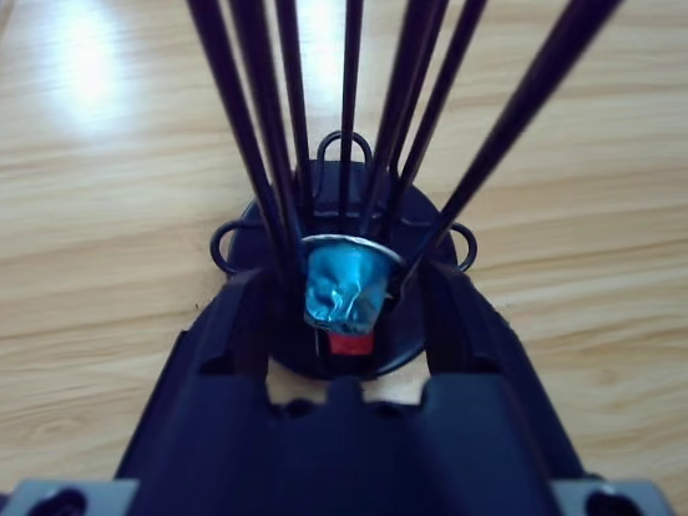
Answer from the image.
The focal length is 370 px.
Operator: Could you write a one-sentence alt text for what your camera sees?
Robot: A dark gripper reaches toward a shiny blue capsule in a black wire rack on a light wood-grain surface.
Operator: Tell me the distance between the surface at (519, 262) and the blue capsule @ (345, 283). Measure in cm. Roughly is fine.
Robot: I get 12 centimetres.
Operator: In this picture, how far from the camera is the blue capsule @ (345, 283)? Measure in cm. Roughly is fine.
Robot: 11 centimetres from the camera.
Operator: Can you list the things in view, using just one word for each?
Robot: Capsule, rack, table, gripper.
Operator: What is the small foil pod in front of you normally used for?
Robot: It is normally used to brew a single cup of coffee in a capsule machine.
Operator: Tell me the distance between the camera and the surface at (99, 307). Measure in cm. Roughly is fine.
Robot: Estimated at 17 centimetres.
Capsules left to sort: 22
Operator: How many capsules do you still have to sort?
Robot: 22 capsules
